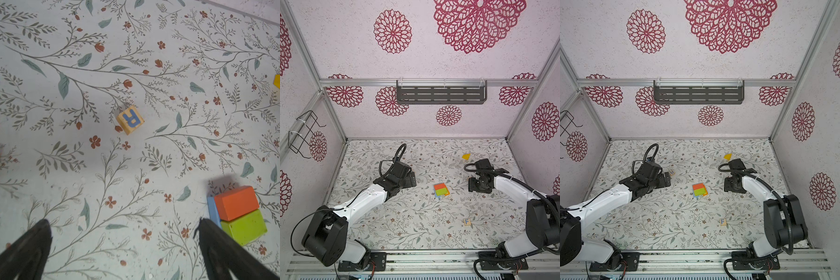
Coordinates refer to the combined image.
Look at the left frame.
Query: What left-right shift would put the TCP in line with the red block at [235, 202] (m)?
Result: It's 0.155m right.
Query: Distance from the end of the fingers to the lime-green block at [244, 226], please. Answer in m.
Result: I estimate 0.210m.
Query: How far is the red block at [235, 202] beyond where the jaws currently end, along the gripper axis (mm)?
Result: Around 95mm forward.
